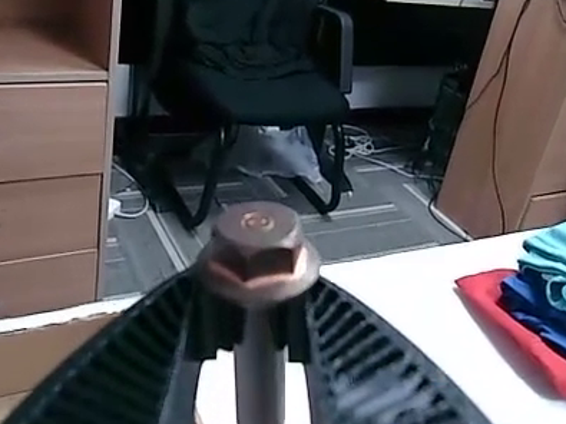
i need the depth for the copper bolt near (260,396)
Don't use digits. fourteen centimetres
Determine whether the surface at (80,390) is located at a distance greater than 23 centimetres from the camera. no
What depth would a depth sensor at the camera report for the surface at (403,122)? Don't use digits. two hundred ninety-one centimetres
